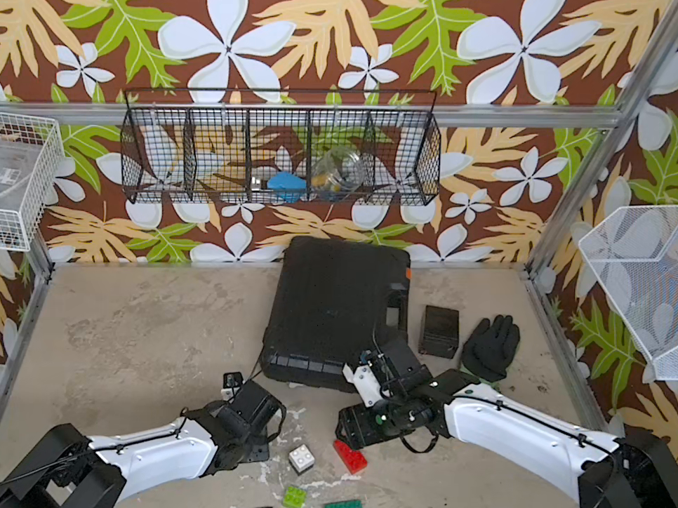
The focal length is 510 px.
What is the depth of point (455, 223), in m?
1.17
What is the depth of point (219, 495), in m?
0.89
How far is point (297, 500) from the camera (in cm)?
86.5
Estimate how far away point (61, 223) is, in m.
1.17
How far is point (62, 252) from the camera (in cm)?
123.7
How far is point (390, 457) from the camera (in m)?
0.93
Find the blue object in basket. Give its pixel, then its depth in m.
(288, 187), 0.949 m
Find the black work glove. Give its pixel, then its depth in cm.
(487, 353), 105.7 cm
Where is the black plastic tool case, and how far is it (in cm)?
(337, 303), 106.6 cm
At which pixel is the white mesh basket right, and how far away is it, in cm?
(669, 274), 84.9 cm
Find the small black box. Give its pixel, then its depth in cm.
(440, 337), 104.6 cm
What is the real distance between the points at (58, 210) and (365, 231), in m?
0.70
